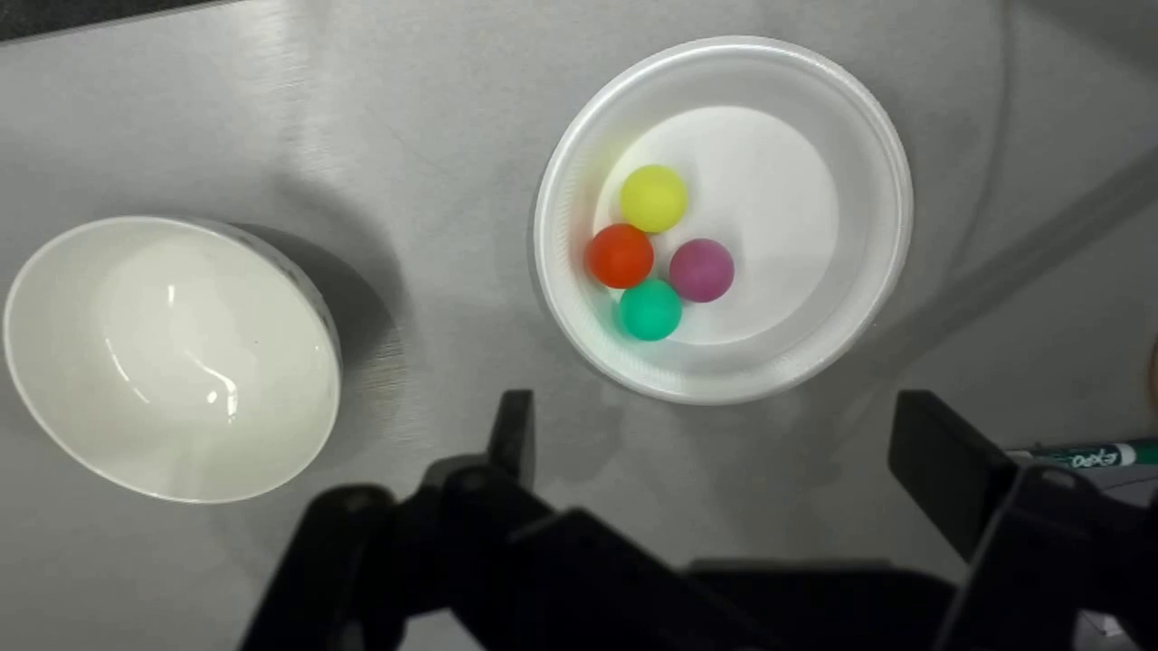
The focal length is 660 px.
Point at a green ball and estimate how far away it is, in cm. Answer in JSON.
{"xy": [649, 310], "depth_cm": 39.3}
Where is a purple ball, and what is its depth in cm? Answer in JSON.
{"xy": [703, 271], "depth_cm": 38.6}
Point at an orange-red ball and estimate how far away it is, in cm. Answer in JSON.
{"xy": [620, 256], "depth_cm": 38.4}
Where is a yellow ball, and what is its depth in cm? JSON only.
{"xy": [652, 198], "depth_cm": 38.3}
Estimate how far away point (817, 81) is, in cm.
36.4
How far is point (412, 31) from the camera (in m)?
0.371
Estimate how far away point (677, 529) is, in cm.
50.7
